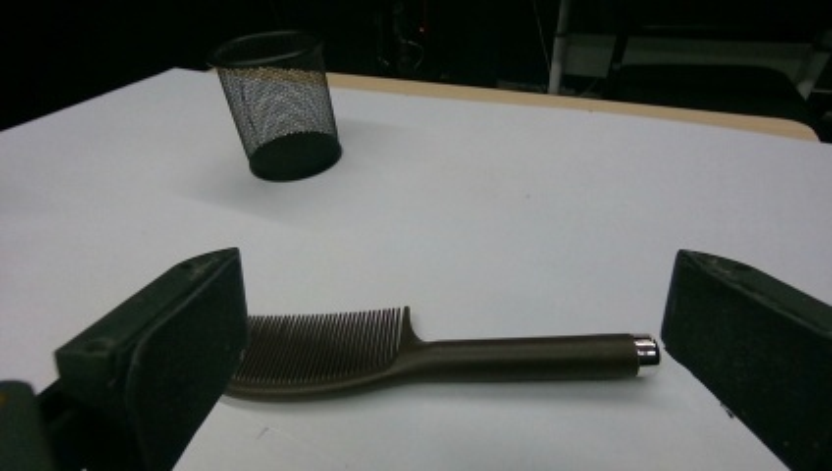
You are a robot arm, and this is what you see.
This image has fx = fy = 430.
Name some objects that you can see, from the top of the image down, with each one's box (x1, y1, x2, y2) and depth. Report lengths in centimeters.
black chair: [602, 0, 832, 141], 95.1 cm
black mesh pen holder: [208, 31, 341, 181], 30.6 cm
dark brown comb: [226, 308, 659, 400], 21.0 cm

